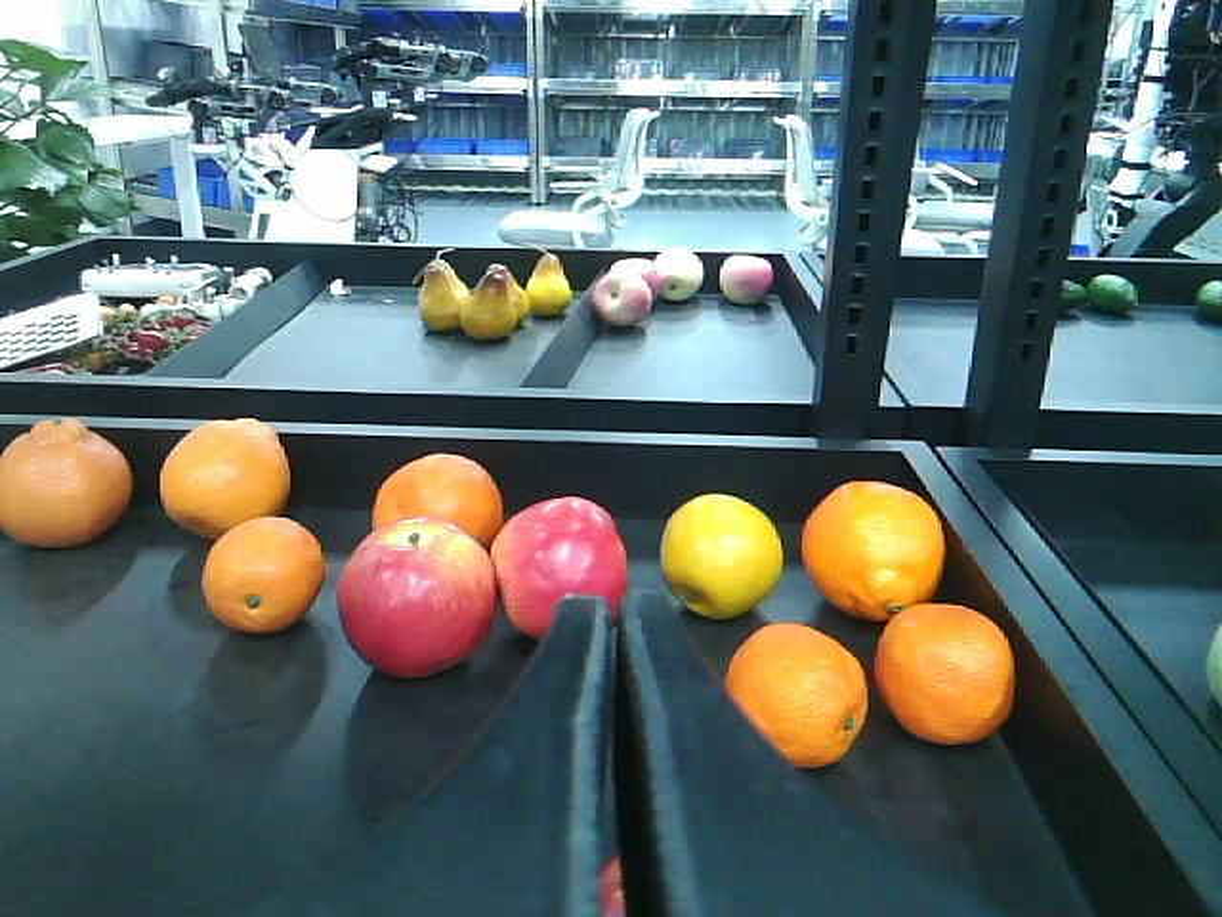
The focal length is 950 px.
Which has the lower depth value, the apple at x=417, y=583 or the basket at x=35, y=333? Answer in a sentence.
The nearer to the camera, of the apple at x=417, y=583 and the basket at x=35, y=333, is the apple.
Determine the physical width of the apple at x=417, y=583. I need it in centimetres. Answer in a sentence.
The span of the apple at x=417, y=583 from edge to edge is 9.1 centimetres.
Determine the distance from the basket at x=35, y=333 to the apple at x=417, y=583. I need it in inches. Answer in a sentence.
The segment joining the basket at x=35, y=333 and the apple at x=417, y=583 has a length of 32.9 inches.
